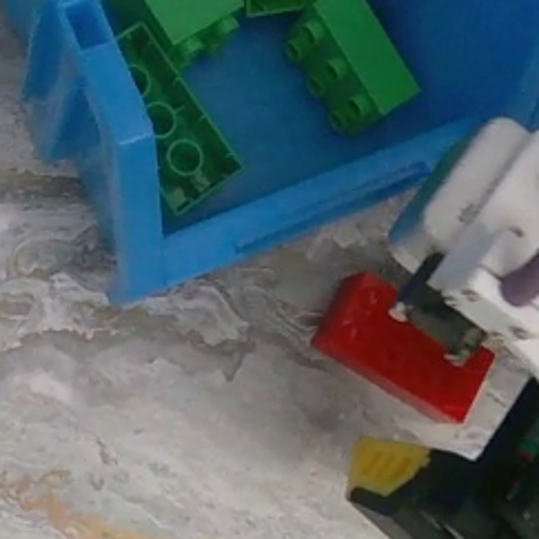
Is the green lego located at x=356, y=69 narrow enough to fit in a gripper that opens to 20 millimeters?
no
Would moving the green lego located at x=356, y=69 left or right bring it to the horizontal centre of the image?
left
